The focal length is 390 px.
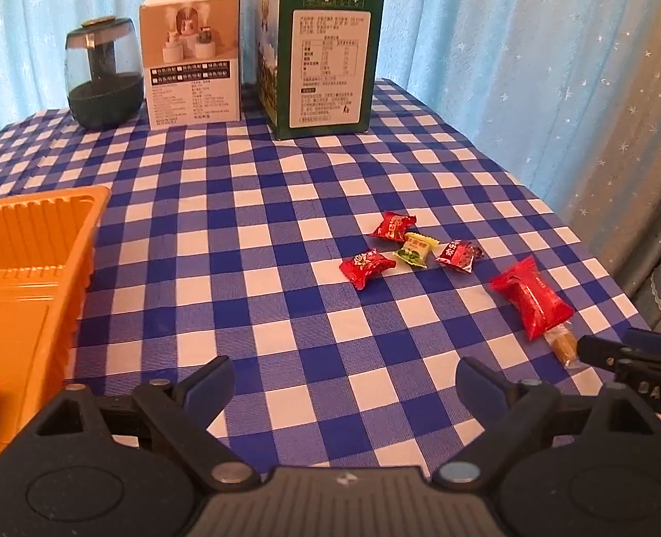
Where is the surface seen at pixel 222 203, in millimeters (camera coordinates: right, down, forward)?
(-106, -64, 366)

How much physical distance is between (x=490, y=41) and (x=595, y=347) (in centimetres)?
71.8

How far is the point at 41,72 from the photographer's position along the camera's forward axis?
65.7 cm

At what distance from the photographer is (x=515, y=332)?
284 mm

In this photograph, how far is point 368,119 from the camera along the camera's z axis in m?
0.486

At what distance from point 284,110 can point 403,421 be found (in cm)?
37.2

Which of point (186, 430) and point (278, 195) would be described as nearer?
point (186, 430)

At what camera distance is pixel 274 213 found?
362 mm

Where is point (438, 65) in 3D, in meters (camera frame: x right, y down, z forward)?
(0.231, -0.442, 0.738)

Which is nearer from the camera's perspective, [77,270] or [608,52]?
[77,270]

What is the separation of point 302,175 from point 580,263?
0.315 meters

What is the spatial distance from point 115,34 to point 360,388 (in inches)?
21.60

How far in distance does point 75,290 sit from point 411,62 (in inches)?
28.89

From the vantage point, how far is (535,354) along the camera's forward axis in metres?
0.269

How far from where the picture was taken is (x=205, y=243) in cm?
32.8

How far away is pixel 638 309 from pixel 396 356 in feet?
3.917

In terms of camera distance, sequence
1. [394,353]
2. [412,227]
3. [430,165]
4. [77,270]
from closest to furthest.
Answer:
[77,270]
[394,353]
[412,227]
[430,165]

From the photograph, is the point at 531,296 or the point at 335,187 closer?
the point at 531,296

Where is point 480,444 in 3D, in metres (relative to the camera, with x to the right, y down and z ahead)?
(0.029, 0.034, 0.066)

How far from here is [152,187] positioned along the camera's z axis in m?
0.380

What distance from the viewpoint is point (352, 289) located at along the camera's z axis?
0.305 meters

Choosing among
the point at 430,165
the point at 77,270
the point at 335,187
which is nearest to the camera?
the point at 77,270

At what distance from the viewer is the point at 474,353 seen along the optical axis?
0.882ft
